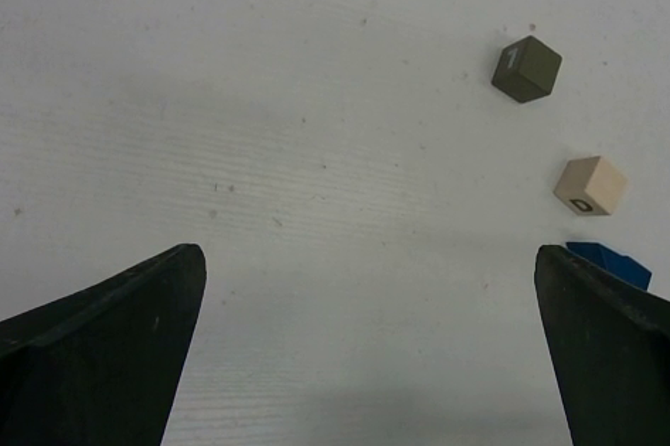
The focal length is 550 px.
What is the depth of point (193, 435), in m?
0.274
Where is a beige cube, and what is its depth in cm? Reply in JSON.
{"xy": [591, 184], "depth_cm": 36.5}
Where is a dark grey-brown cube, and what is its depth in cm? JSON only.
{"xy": [529, 67], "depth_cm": 34.9}
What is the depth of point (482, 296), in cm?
35.6
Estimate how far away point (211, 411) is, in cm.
27.9
